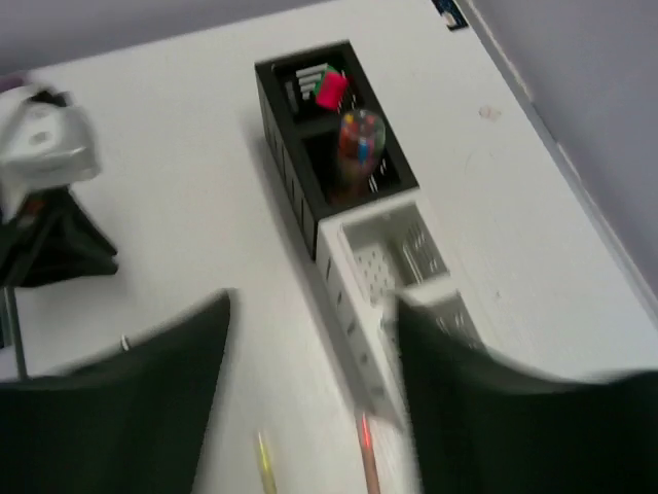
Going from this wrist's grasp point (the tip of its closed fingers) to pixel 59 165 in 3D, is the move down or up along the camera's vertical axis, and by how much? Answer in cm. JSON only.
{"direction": "up", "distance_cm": 7.1}

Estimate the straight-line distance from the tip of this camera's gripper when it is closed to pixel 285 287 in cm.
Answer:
32.8

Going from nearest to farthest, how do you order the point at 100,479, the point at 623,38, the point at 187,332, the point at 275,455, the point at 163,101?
the point at 100,479 < the point at 187,332 < the point at 275,455 < the point at 623,38 < the point at 163,101

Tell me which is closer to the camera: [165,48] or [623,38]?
[623,38]

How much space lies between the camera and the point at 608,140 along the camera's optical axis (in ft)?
1.69

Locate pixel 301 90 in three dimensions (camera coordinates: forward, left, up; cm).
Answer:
(42.8, 2.9, 17.4)

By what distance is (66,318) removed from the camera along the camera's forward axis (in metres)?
0.45

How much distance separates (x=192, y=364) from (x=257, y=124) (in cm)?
48.2

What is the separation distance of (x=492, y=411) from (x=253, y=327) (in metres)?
0.42

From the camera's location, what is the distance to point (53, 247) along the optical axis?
1.060 feet

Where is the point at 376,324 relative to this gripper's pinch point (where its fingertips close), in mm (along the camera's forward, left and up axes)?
(189, -46, -43)

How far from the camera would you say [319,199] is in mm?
372

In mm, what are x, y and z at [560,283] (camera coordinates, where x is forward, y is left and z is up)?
(494, -286, -37)

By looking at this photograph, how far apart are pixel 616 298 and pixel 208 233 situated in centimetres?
50.8

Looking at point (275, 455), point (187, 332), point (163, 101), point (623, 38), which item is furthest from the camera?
point (163, 101)

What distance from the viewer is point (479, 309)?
1.155 feet

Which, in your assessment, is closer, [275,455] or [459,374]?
[459,374]

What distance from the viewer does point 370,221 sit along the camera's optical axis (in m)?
0.39

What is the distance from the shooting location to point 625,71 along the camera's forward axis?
461 mm

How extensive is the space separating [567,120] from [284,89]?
0.41m

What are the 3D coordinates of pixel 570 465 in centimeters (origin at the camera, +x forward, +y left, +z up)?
(4.6, -2.8, -2.5)

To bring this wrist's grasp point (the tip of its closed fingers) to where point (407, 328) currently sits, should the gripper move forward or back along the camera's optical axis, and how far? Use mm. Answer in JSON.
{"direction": "back", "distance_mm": 30}

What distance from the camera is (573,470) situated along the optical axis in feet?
0.15

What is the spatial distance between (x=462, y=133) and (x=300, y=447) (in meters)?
0.45

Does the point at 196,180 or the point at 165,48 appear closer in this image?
the point at 196,180

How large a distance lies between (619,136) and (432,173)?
232 millimetres

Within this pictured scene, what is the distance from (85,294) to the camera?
0.46 m
